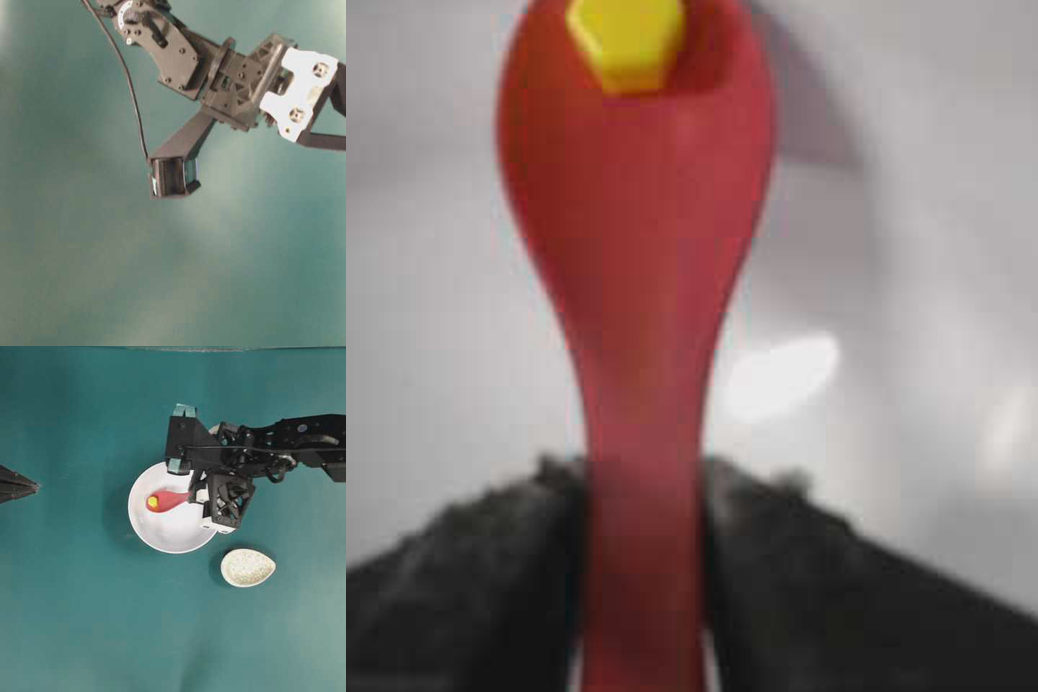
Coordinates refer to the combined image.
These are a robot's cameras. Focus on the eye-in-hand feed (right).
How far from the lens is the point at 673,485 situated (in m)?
0.17

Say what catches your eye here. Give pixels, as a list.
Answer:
- red spoon (634, 261)

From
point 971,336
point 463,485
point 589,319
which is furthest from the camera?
point 463,485

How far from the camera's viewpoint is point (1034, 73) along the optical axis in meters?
0.19

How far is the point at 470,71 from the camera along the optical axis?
0.23 metres

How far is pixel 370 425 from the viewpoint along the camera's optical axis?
0.24 m

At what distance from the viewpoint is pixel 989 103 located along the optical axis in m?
0.20

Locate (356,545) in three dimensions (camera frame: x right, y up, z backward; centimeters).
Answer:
(-5.2, -3.1, -23.4)

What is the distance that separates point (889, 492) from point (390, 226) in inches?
3.45

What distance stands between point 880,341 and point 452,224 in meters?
0.07

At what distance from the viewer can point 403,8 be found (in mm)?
224

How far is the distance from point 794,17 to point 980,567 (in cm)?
8.2

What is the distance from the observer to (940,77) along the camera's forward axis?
8.16 inches

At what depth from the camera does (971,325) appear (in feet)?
0.67

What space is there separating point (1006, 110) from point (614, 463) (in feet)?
0.24

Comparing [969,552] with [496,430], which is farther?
[496,430]

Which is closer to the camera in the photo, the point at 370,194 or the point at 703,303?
the point at 703,303

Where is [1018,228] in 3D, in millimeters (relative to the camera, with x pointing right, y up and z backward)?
(42, 15, -198)
